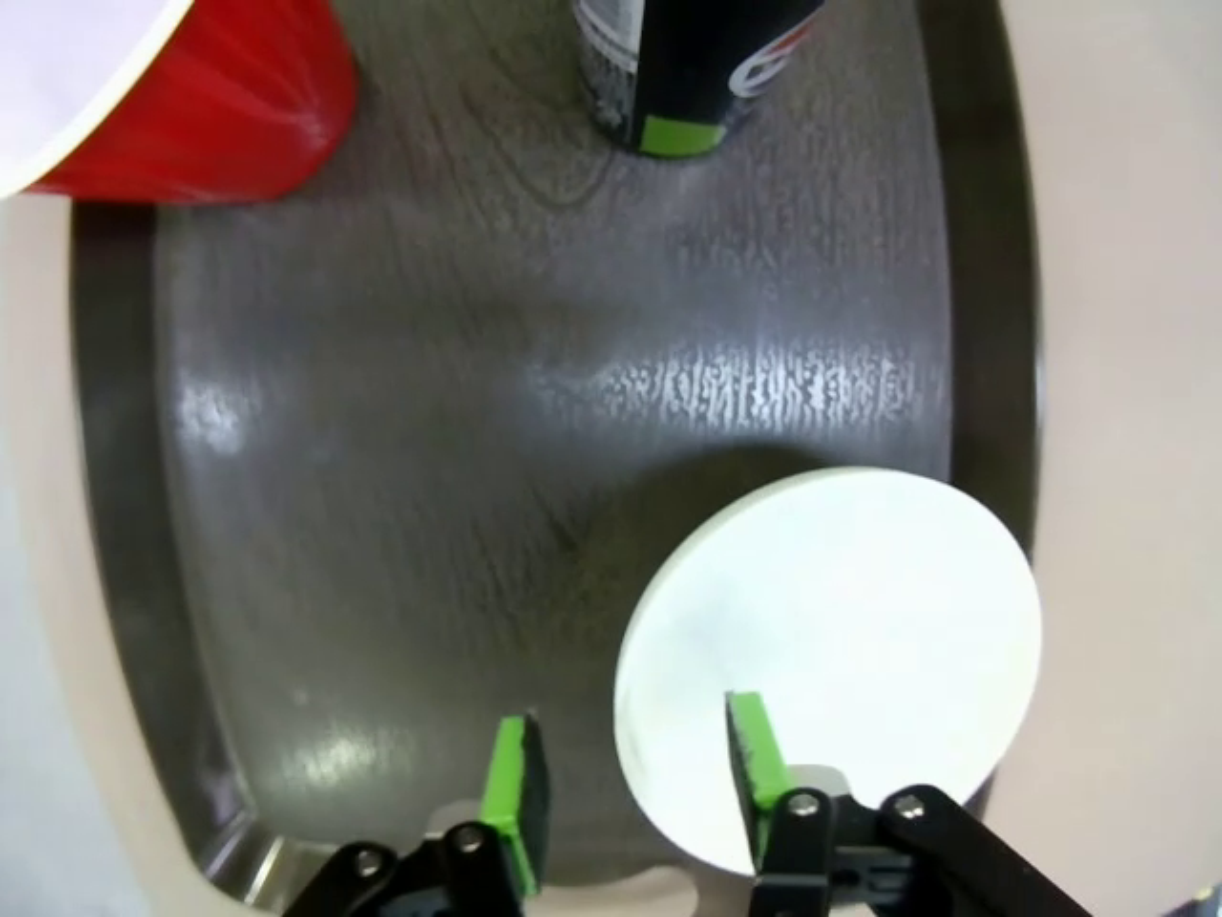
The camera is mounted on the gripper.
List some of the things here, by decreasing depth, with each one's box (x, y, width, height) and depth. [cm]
1. metal tray: [73, 0, 964, 909], 19.4 cm
2. white round lid: [615, 468, 426, 405], 14.6 cm
3. black can: [573, 0, 250, 157], 12.4 cm
4. red plastic cup: [29, 0, 328, 204], 11.0 cm

